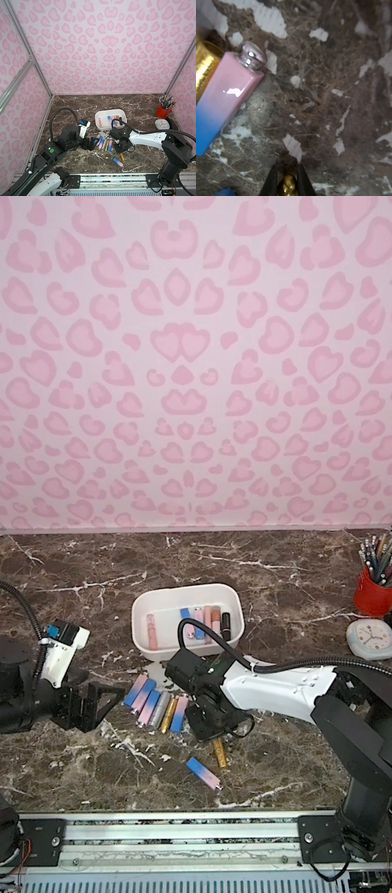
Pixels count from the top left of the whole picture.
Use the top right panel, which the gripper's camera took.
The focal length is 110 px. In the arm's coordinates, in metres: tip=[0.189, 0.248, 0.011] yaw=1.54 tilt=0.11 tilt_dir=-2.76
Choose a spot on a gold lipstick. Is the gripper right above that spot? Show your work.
Gold lipstick: pixel (288, 185)
Going straight down, the gripper lands at: (287, 158)
Offset right in the image ≈ 0.001 m
Offset up in the image ≈ -0.008 m
Image right, in the arm's axes = (cos(yaw), sin(yaw)) = (cos(1.54), sin(1.54)) = (0.031, 1.000)
Image up, in the arm's axes = (-sin(yaw), cos(yaw)) = (-1.000, 0.031)
Move = offset right × image right + offset up × image up = 0.001 × (0.031, 1.000) + (-0.008) × (-1.000, 0.031) = (0.008, 0.001) m
Goal = tip + move = (0.189, 0.248) + (0.008, 0.001) = (0.197, 0.249) m
Length of the move = √(0.008² + 0.001²) = 0.008 m
Lined up (within 0.02 m)? 0.008 < 0.02, so yes
